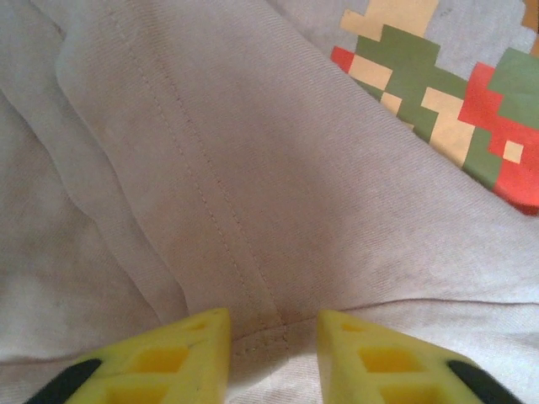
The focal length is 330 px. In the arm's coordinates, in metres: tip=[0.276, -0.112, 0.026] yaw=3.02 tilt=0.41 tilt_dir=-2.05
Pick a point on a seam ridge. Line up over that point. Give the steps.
Seam ridge: pixel (218, 227)
Spot straight below the gripper: (266, 309)
Gap right in the picture ≈ -0.014 m
Gap up in the picture ≈ 0.025 m
Picture right, in the arm's axes = (cos(yaw), sin(yaw)) = (cos(3.02), sin(3.02)) = (-0.993, 0.121)
Picture up, in the arm's axes = (-sin(yaw), cos(yaw)) = (-0.121, -0.993)
Move = gap right · picture right + gap up · picture up = -0.014 · (-0.993, 0.121) + 0.025 · (-0.121, -0.993) = (0.011, -0.027) m
Goal = tip + move = (0.276, -0.112) + (0.011, -0.027) = (0.287, -0.139) m
Distance to move = √(0.011² + (-0.027)²) = 0.029 m
Lined up before moving (within 0.02 m)? 0.029 ≥ 0.02, so no
